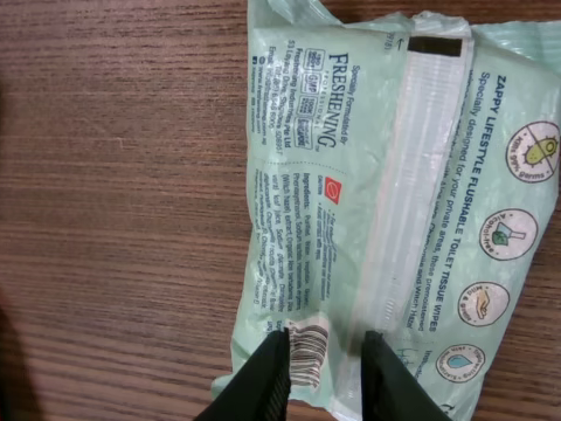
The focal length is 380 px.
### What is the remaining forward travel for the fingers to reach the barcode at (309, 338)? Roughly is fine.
~0.01 m

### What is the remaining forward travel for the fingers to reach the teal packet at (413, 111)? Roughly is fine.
~0.01 m

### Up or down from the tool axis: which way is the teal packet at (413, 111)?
up

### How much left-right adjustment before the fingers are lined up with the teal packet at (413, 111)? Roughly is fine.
right by 0.02 m

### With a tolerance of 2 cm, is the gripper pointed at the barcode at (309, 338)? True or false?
true

